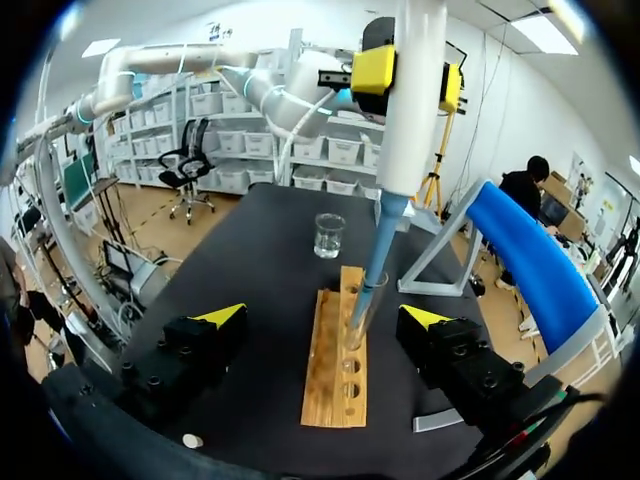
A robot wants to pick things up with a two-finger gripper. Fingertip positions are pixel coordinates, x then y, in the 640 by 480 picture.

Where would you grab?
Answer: [[309, 230], [347, 236]]

